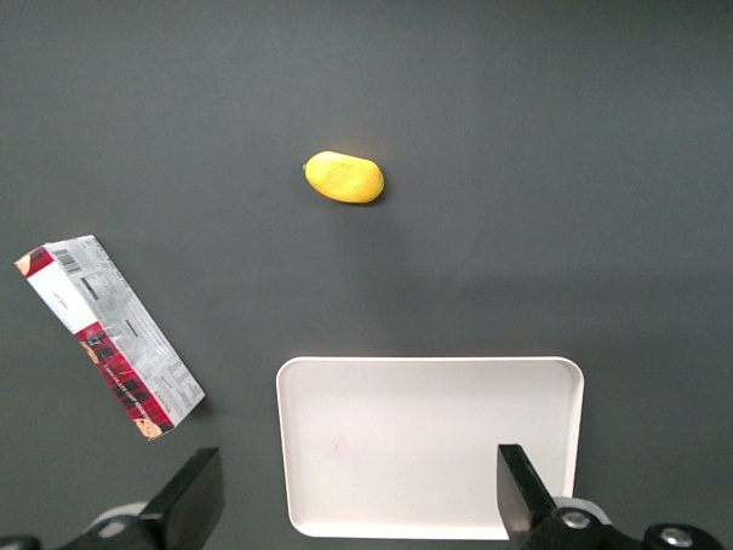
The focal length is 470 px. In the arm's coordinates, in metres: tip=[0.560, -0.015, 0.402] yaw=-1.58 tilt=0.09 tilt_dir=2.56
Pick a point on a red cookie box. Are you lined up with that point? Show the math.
Red cookie box: at (112, 337)
Where the gripper would land: (394, 261)
Gap right in the image ≈ -0.303 m
Gap up in the image ≈ -0.071 m
Image right, in the arm's axes = (cos(yaw), sin(yaw)) = (cos(-1.58), sin(-1.58)) = (-0.009, -1.000)
Image up, in the arm's axes = (-sin(yaw), cos(yaw)) = (1.000, -0.009)
Move = gap right × image right + gap up × image up = -0.303 × (-0.009, -1.000) + (-0.071) × (1.000, -0.009) = (-0.068, 0.304) m
Goal = tip + move = (0.560, -0.015) + (-0.068, 0.304) = (0.492, 0.289) m
Distance to move = √((-0.068)² + 0.304²) = 0.312 m
Lined up (within 0.02 m)? 0.312 ≥ 0.02, so no
